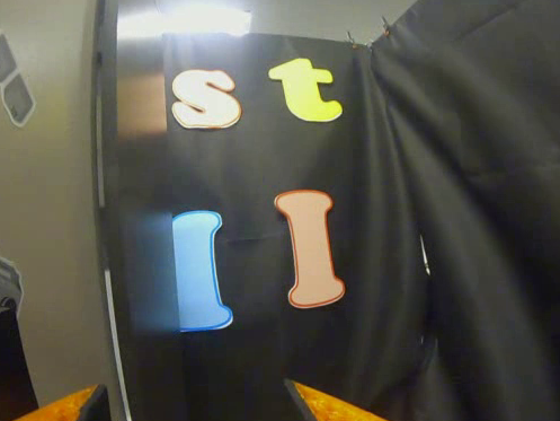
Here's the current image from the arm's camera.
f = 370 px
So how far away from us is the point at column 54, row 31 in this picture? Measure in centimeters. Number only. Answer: 19.7
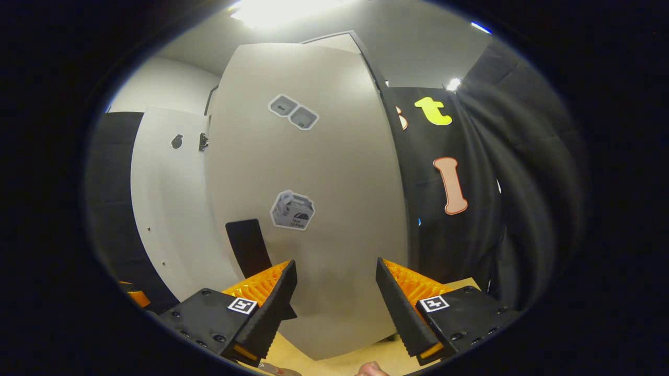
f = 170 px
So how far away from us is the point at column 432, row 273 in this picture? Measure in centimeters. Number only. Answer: 61.2
